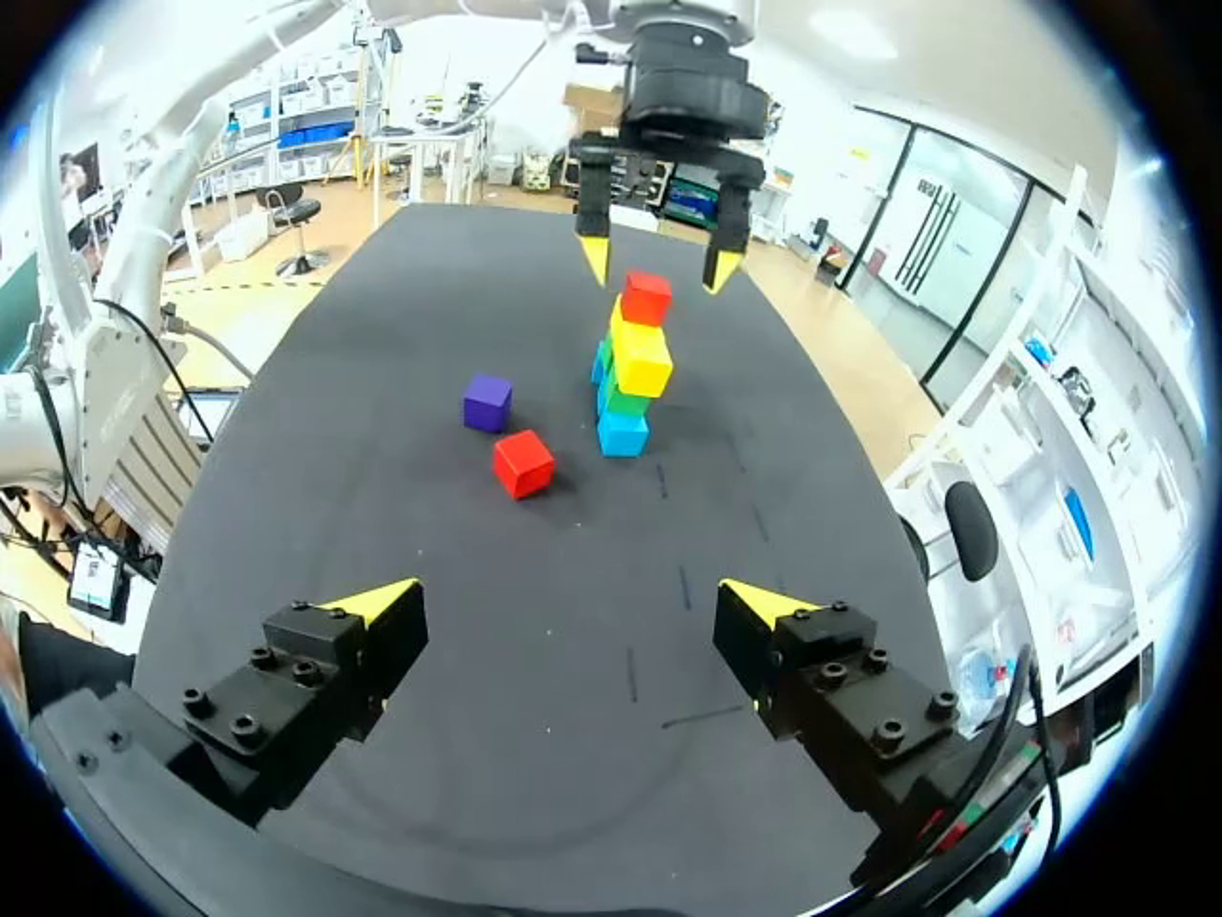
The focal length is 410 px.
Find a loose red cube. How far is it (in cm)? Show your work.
Location: (520, 465)
Endpoints: (506, 435), (540, 491)
Size in the image = √((540 − 506)² + (491 − 435)²) = 66 px
True size ≈ 4.5 cm
Distance = focal length × true size ÷ size in the image = 410 × 4.5 ÷ 66 = 28.0 cm
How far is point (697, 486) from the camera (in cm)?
31.8
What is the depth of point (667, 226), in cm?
342.4
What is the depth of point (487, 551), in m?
0.25
